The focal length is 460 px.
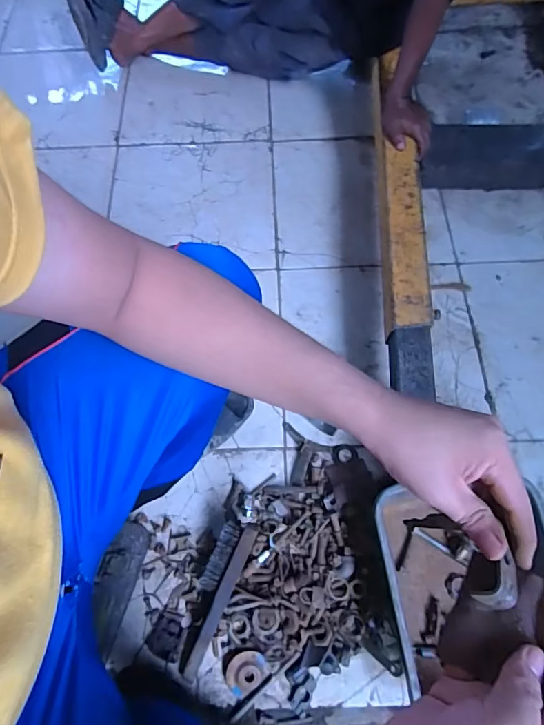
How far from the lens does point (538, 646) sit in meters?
0.300

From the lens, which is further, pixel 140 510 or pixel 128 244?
pixel 140 510

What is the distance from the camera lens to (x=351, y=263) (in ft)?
3.329

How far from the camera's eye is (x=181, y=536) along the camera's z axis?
2.652 ft

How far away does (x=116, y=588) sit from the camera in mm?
683

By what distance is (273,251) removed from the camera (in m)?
1.037

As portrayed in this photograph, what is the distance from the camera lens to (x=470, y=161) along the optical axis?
1.037 metres

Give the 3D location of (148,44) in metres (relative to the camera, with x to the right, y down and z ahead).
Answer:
(-0.313, -0.804, 1.134)

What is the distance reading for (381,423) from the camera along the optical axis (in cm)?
34.1

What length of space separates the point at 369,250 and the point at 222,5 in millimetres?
672

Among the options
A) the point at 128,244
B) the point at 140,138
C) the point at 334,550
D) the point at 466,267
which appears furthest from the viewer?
the point at 140,138

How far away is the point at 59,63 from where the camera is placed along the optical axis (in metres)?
1.299

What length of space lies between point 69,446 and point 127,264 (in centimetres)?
21.7

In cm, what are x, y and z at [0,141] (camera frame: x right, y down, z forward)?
(-14.1, -11.5, 23.2)

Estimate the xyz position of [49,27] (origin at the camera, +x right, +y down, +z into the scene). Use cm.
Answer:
(-64.0, -96.3, 128.2)

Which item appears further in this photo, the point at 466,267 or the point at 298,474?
the point at 466,267

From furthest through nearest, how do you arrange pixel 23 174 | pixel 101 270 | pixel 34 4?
pixel 34 4, pixel 101 270, pixel 23 174

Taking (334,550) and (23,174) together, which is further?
(334,550)

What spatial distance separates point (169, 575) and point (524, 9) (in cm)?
166.9

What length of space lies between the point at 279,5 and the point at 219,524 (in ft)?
3.628

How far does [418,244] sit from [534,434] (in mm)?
410

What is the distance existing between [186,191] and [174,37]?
40.0cm

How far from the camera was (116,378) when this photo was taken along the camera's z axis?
0.457 meters
